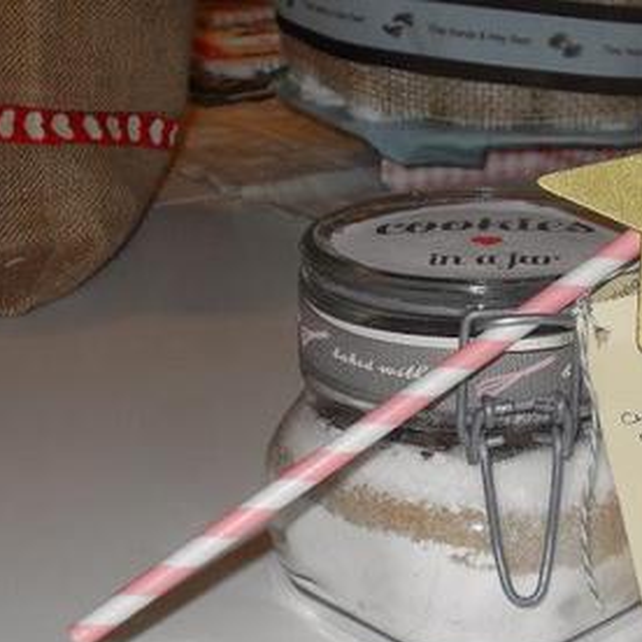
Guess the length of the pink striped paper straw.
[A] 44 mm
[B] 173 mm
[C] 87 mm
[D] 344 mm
[B] 173 mm
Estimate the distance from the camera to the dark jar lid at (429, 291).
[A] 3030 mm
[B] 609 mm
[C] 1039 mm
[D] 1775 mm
[B] 609 mm
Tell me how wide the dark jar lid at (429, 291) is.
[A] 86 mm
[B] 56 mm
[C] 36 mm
[A] 86 mm
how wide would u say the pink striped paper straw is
6 mm
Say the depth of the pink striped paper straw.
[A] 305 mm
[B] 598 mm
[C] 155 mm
[B] 598 mm
